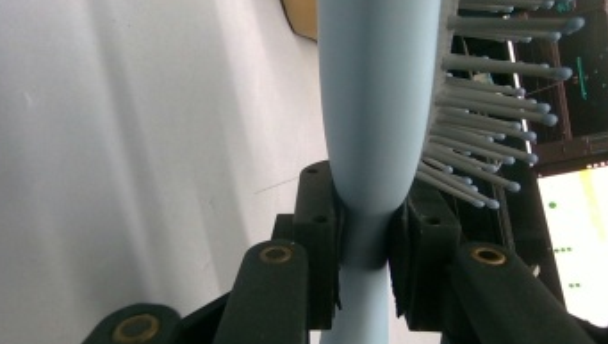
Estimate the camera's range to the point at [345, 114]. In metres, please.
About 0.074 metres.

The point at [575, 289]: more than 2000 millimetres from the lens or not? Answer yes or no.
No.

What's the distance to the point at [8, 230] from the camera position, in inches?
About 3.4 inches.

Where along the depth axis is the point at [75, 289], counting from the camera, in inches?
About 3.8 inches.

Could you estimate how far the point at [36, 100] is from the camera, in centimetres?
About 9.7 centimetres.

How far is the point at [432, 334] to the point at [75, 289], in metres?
About 0.376 metres.

